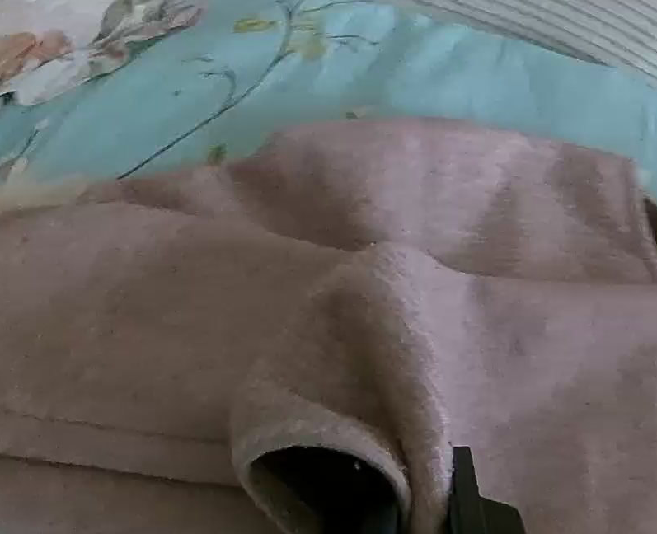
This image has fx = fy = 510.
i need the depth for pixel (511, 161)
(Unit: millimetres) Just the number.
Answer: 260
I want the one farther from the camera, pixel (343, 9) or pixel (425, 124).
Answer: pixel (343, 9)
Okay, pixel (366, 73) versus pixel (362, 381): which one's closer to the camera?
Answer: pixel (362, 381)
How far away does pixel (62, 26) sit from the point where this was shot (millimetres)? Just the number.
Answer: 283
At what distance from the camera does pixel (634, 97) appear (millimetres)? Just the number.
Answer: 306
Pixel (634, 97) and pixel (511, 161): distance (millimetres)? Just the number.
Answer: 144
